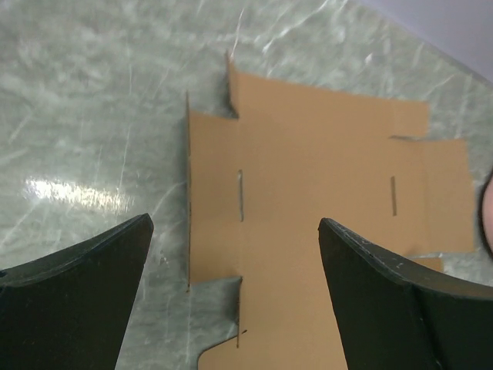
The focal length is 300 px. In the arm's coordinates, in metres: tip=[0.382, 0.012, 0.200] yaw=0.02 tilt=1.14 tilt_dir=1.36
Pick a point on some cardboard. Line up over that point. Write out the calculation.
Cardboard: at (306, 154)
Going straight down, the gripper lands at: (163, 235)
Offset right in the image ≈ 0.179 m
Offset up in the image ≈ 0.111 m
Image right, in the arm's axes = (cos(yaw), sin(yaw)) = (cos(0.02), sin(0.02)) = (1.000, 0.020)
Image up, in the arm's axes = (-sin(yaw), cos(yaw)) = (-0.020, 1.000)
Move = offset right · image right + offset up · image up = 0.179 · (1.000, 0.020) + 0.111 · (-0.020, 1.000) = (0.177, 0.115) m
Goal = tip + move = (0.382, 0.012) + (0.177, 0.115) = (0.559, 0.127) m
Distance to move = √(0.177² + 0.115²) = 0.211 m
Already lined up (within 0.02 m)? 0.211 ≥ 0.02, so no
